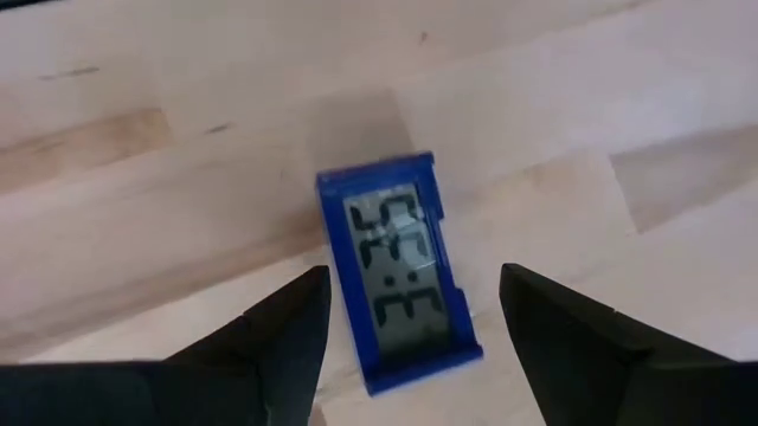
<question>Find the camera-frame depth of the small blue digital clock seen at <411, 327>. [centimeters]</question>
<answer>10.7cm, roughly.</answer>
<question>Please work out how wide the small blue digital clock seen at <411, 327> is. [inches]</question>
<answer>1.2in</answer>
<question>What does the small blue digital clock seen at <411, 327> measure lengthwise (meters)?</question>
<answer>It measures roughly 0.061m.</answer>
